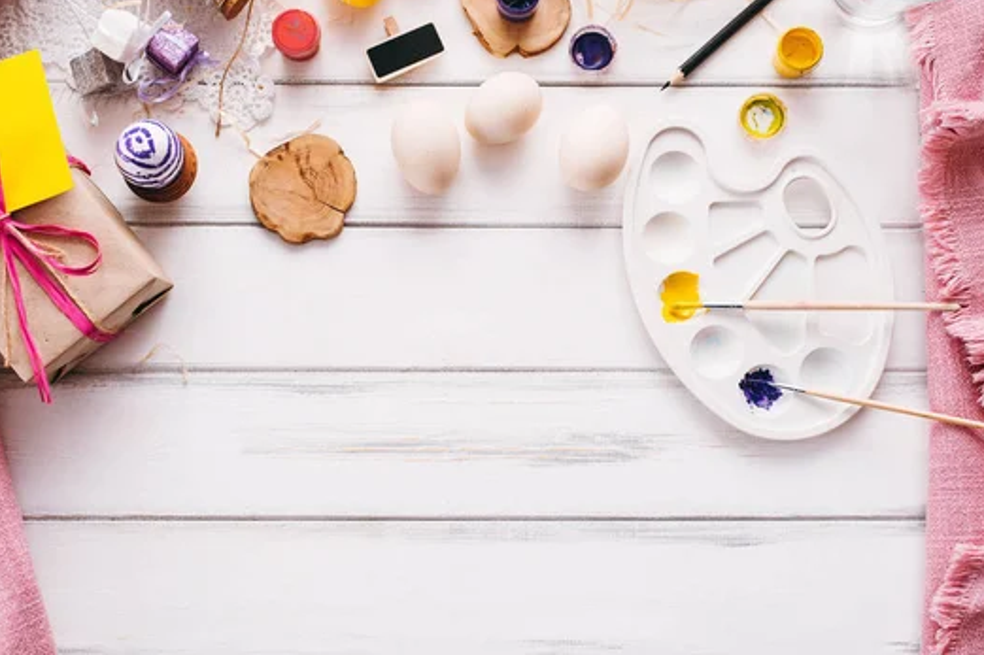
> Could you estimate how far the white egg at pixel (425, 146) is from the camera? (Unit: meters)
0.872 m
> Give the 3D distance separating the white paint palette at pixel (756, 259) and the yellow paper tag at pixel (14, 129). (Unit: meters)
0.454 m
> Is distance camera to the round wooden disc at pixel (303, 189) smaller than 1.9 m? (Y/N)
Y
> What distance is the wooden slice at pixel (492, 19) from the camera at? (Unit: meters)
0.929 m
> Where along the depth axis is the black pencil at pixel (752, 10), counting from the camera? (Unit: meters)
0.928 m
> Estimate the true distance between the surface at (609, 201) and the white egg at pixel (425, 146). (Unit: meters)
0.128 m
